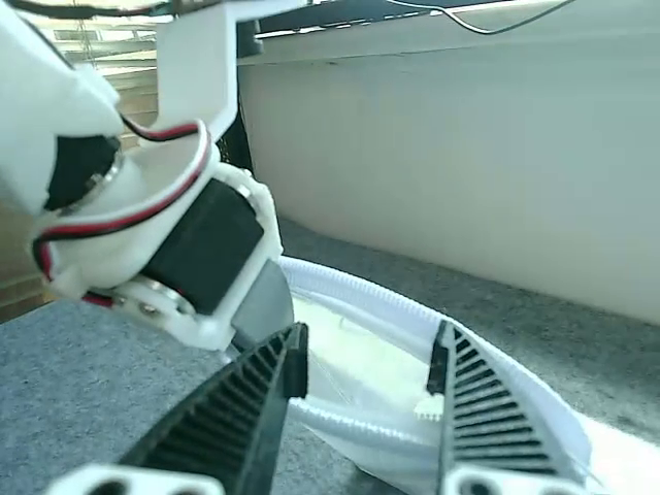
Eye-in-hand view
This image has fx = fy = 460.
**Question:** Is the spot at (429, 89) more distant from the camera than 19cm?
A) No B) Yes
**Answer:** B

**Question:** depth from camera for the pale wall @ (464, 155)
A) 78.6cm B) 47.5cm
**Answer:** B

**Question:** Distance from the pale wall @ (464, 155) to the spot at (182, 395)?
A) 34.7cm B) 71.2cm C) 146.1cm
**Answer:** A

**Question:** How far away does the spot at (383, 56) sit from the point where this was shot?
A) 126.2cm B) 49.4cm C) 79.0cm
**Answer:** B

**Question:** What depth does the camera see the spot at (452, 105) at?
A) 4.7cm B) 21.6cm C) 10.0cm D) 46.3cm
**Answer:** D

